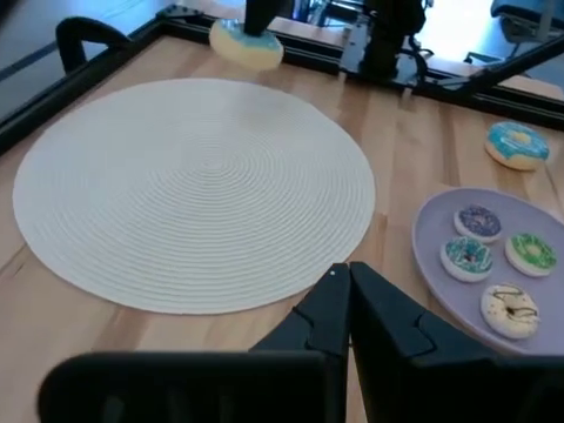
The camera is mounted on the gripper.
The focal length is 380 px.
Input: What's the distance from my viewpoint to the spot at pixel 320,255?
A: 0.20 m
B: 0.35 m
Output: B
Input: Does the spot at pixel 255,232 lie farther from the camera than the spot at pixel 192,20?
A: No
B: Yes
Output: A
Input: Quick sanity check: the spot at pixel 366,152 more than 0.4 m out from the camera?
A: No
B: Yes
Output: B
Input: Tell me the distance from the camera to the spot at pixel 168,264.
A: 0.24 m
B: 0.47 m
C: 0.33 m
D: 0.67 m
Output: C
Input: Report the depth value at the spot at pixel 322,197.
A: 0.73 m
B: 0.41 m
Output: B
